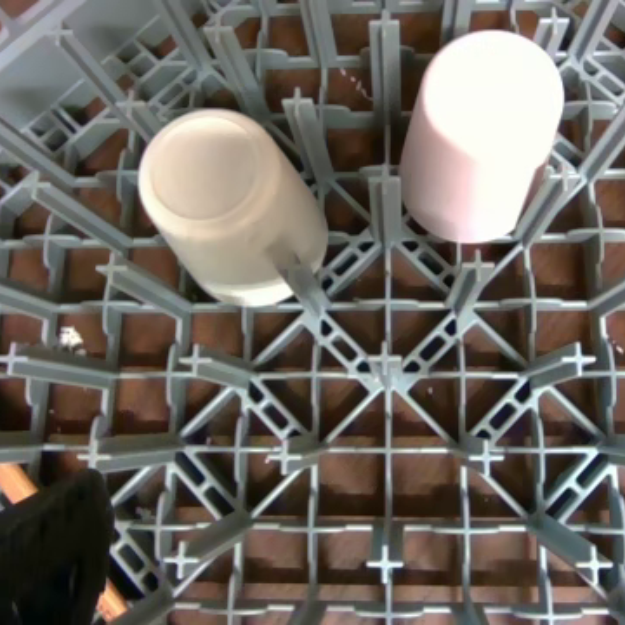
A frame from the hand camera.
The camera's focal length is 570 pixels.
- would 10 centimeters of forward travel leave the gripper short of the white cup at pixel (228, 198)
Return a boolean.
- true
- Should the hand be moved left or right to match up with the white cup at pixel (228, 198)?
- left
